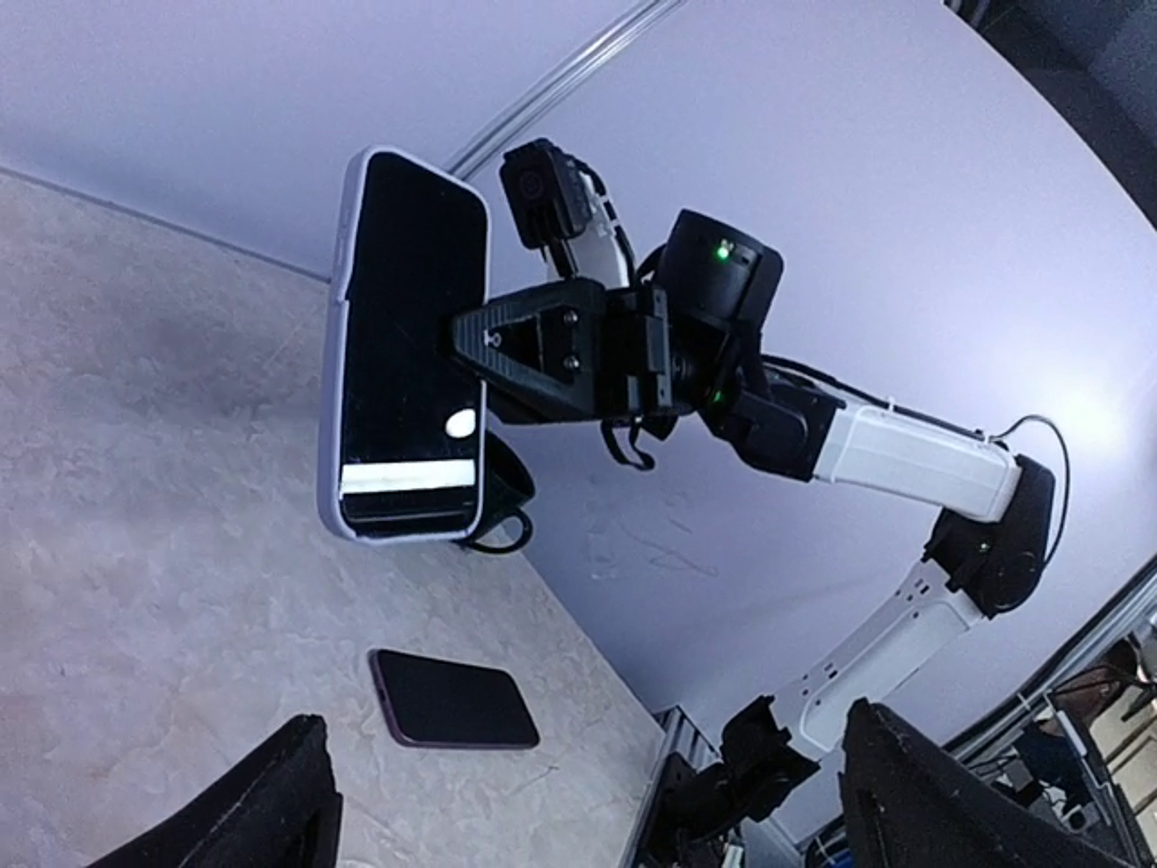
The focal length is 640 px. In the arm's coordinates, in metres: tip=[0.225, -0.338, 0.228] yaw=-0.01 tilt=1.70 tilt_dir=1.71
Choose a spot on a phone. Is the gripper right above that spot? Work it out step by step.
Phone: at (440, 704)
Spot straight below the gripper: below the image
Error right in the image ≈ 0.088 m
Error up in the image ≈ 0.265 m
Image right, in the arm's axes = (cos(yaw), sin(yaw)) = (cos(-0.01), sin(-0.01)) = (1.000, -0.010)
Image up, in the arm's axes = (-sin(yaw), cos(yaw)) = (0.010, 1.000)
Move = error right · image right + error up · image up = 0.088 · (1.000, -0.010) + 0.265 · (0.010, 1.000) = (0.091, 0.264) m
Goal = tip + move = (0.225, -0.338) + (0.091, 0.264) = (0.316, -0.074) m
Length of the move = √(0.091² + 0.264²) = 0.279 m
Lined up (within 0.02 m)? 0.279 ≥ 0.02, so no
